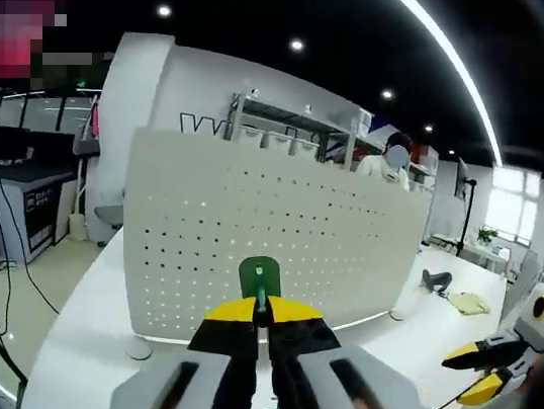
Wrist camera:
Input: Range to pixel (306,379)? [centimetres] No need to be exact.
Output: 5 cm
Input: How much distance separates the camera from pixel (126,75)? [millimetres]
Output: 1696 mm
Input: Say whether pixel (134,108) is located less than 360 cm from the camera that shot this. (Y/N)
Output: Y
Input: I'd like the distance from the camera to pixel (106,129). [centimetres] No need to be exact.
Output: 175 cm
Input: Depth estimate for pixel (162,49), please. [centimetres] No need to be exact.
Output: 178 cm
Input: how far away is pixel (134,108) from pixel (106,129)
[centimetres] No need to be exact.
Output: 41 cm
